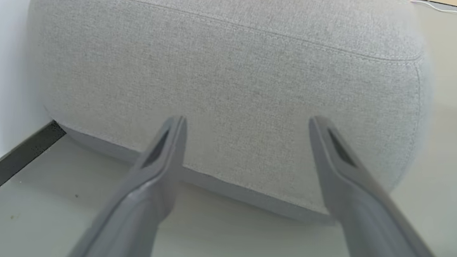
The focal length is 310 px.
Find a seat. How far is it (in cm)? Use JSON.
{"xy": [229, 53], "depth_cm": 33.3}
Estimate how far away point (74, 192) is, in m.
0.512
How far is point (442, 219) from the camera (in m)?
0.543
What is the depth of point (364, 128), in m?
0.319
